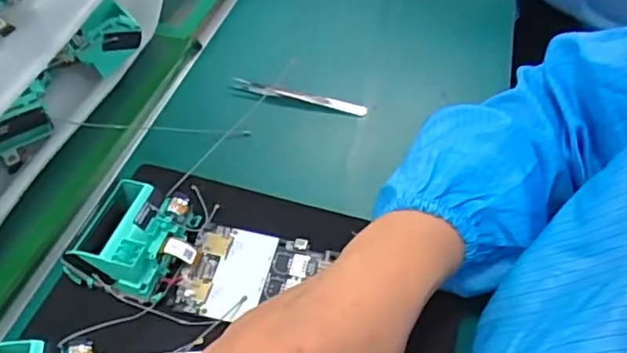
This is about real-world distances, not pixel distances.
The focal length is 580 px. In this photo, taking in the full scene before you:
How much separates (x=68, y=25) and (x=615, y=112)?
1.236 feet

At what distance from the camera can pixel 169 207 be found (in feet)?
1.22

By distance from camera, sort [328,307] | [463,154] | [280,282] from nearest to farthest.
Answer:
[328,307], [463,154], [280,282]

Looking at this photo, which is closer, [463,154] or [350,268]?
[350,268]

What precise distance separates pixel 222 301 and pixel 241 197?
0.09 metres

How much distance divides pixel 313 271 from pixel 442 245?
0.342 ft

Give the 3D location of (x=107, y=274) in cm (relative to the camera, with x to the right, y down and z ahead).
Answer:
(-12.2, 5.8, 34.5)

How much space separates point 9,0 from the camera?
0.44 m

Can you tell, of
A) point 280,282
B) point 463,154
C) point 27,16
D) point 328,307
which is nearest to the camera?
point 328,307

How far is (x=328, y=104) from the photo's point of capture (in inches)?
20.85

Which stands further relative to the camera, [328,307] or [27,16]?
[27,16]

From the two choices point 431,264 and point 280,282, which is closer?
point 431,264

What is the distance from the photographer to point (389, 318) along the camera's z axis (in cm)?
27.4

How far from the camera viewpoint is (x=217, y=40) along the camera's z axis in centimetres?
71.2

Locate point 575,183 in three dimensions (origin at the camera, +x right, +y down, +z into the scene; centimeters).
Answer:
(16.0, 0.5, 35.6)

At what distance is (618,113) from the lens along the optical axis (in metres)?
0.33

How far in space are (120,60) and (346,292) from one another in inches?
12.65

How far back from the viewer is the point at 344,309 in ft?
0.89

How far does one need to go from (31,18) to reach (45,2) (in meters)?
0.02

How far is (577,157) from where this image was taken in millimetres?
355

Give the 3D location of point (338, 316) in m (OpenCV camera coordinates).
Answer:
(0.011, 0.065, 0.269)

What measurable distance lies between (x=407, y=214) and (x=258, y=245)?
0.380 feet

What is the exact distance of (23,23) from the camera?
0.44 meters
